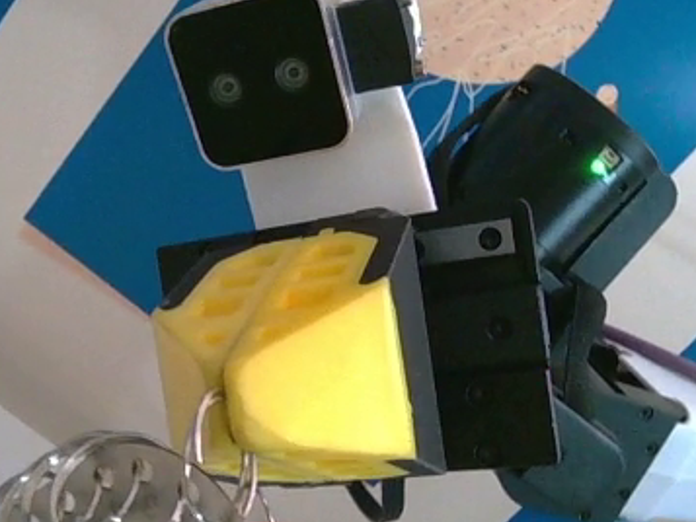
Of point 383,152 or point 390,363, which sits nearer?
point 390,363

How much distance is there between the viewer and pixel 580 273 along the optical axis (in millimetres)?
280

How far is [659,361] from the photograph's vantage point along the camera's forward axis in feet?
1.167

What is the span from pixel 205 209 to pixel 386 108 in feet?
1.624

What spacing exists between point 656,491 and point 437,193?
15.0 cm

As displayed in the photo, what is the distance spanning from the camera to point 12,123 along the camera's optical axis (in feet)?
2.159

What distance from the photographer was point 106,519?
4.48 inches

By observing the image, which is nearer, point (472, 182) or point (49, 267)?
point (472, 182)

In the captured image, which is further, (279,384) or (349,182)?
(349,182)

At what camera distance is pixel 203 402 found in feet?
0.410

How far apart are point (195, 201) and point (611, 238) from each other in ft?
1.517

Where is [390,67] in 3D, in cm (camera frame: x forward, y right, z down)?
(19.6, 1.1, -4.9)

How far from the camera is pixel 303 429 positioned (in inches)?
5.04

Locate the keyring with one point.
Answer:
(246,485)

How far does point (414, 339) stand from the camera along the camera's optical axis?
0.156m

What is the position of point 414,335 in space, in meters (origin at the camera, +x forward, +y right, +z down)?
(0.157, 0.013, 0.015)

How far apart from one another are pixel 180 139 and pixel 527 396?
20.95 inches

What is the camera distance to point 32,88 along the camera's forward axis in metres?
0.651
